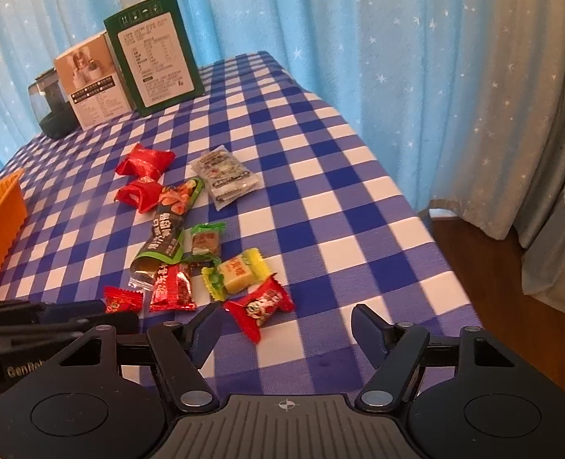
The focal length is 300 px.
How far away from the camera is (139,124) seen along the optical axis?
0.454 metres

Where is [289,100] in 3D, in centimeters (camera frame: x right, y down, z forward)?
(1.0, -18.0, 40.4)

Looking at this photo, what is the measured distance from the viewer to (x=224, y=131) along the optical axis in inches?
15.01

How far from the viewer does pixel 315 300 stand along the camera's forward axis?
0.197 metres

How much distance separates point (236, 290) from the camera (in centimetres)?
20.8

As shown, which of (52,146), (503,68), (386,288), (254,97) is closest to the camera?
(386,288)

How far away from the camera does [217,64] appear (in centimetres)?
65.4

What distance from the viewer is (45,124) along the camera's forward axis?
1.751ft

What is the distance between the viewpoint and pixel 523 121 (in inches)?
27.84

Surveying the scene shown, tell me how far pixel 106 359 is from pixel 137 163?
31.0 cm

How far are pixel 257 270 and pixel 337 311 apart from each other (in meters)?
0.063

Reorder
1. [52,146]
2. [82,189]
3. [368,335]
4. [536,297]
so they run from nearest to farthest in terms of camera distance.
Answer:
[368,335]
[82,189]
[52,146]
[536,297]

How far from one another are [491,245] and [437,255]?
1126 millimetres

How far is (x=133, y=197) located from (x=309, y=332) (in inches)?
8.99

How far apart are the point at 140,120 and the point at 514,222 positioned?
1.334m

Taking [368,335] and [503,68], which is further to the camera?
[503,68]

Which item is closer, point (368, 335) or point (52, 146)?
point (368, 335)

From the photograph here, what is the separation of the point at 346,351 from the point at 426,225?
1147 millimetres

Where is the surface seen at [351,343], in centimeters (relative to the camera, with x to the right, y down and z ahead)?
(4.1, 6.7, 17.1)

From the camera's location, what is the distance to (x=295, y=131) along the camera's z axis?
0.349m

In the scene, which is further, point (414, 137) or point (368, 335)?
point (414, 137)

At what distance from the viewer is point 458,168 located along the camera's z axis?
98.7cm

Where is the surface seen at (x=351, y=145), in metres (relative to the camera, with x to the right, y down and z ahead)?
(0.072, -0.087, 0.308)
